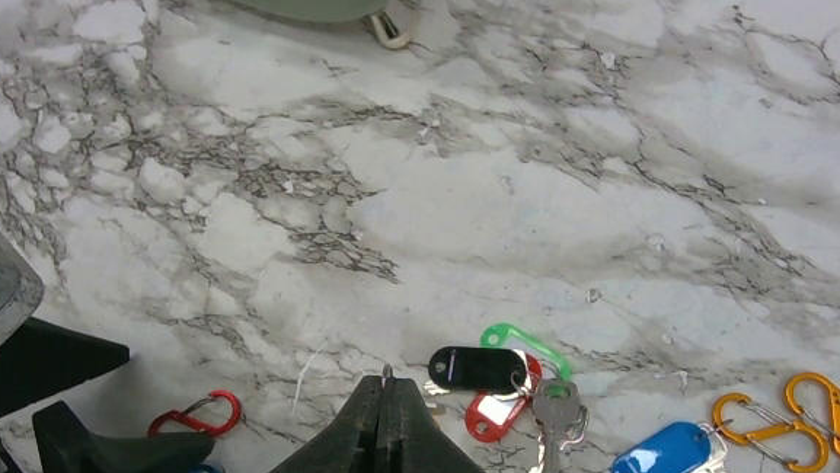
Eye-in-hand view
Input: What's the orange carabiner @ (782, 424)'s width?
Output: ~19 mm.
